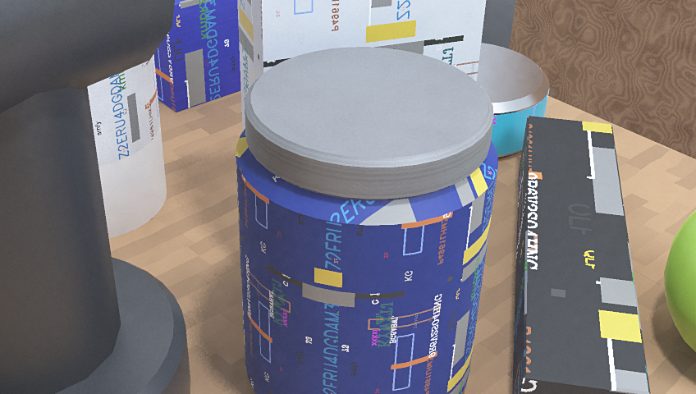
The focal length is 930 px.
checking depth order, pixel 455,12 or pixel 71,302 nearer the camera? Pixel 71,302
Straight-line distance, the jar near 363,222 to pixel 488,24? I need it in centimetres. 209.9 centimeters
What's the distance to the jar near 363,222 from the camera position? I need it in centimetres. 27.5 centimeters
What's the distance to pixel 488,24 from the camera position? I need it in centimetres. 229.9 centimeters
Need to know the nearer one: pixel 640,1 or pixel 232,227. Pixel 232,227
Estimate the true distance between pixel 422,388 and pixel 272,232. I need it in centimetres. 7.9 centimeters
